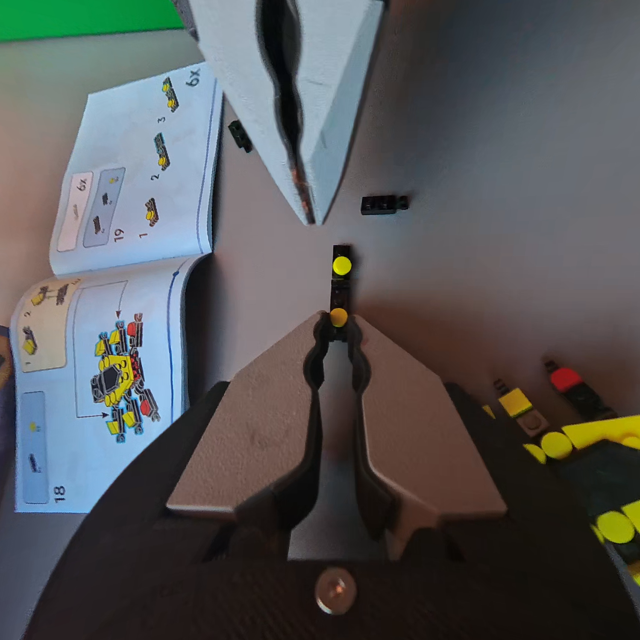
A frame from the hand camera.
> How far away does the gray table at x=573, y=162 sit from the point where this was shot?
14.9 cm.
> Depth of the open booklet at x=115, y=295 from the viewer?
17.4 cm.
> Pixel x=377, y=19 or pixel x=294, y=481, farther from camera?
Pixel x=377, y=19.
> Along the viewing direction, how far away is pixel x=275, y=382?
9.5 cm.
